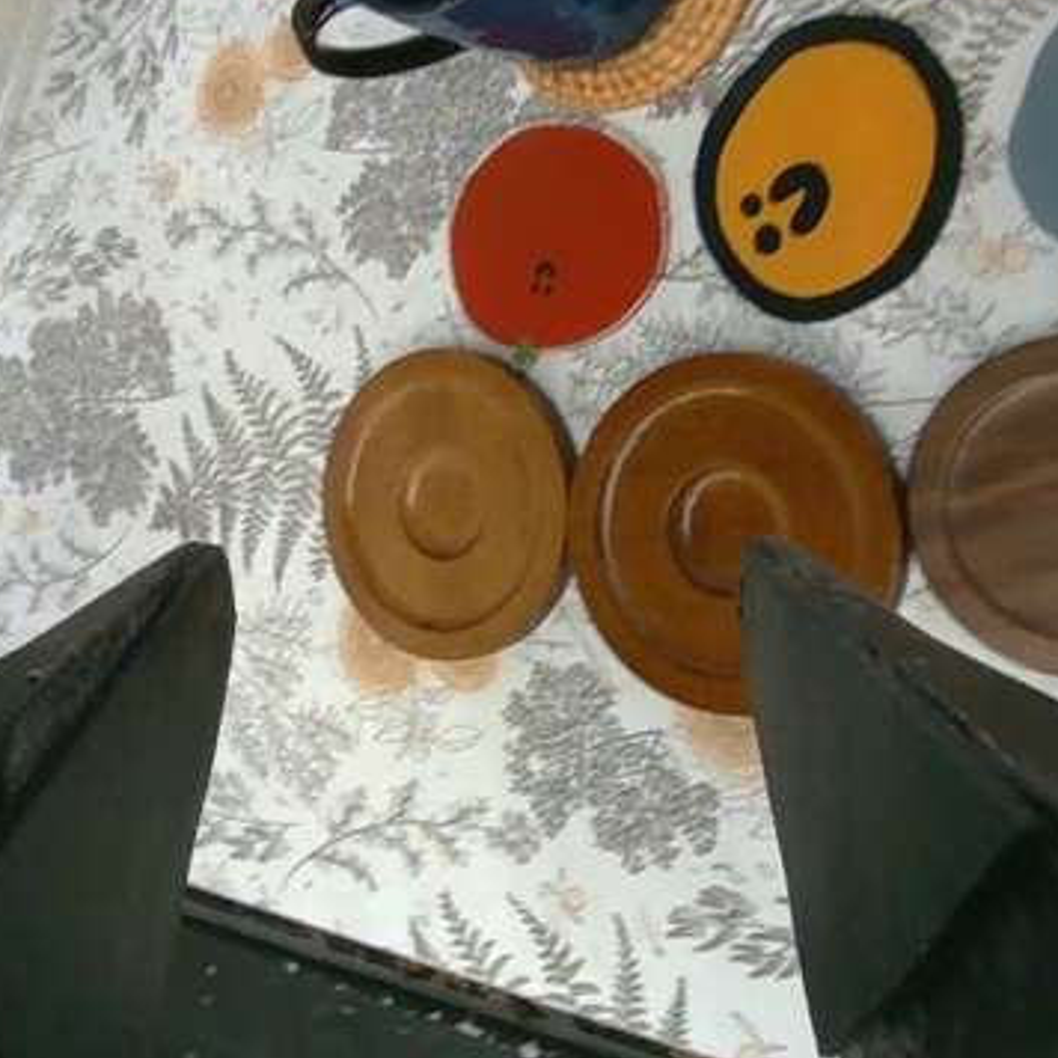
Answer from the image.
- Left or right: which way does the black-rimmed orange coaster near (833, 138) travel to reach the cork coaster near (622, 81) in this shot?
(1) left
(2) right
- 1
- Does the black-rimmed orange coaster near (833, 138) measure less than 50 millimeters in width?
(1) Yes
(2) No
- 2
